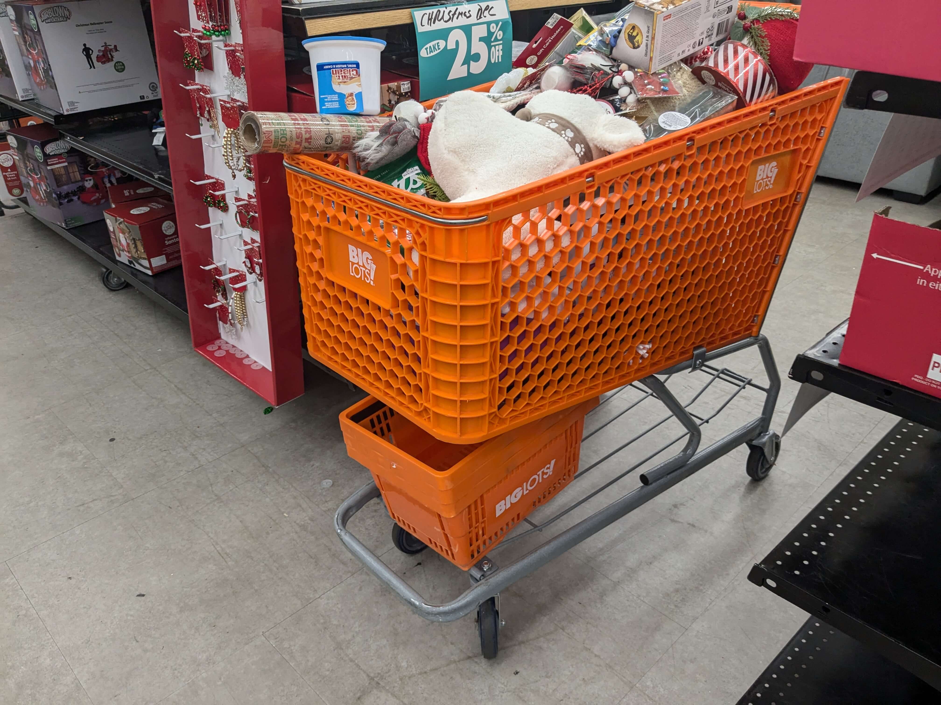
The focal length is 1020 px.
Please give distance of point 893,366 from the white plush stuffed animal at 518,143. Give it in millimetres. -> I get 672 millimetres.
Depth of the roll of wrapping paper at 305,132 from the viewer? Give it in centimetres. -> It's roughly 161.3 centimetres from the lens.
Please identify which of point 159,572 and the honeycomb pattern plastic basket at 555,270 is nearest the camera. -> The honeycomb pattern plastic basket at 555,270 is the nearer one.
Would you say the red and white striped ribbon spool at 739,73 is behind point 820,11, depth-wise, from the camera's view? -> Yep.
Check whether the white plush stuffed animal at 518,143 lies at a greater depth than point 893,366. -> Yep.
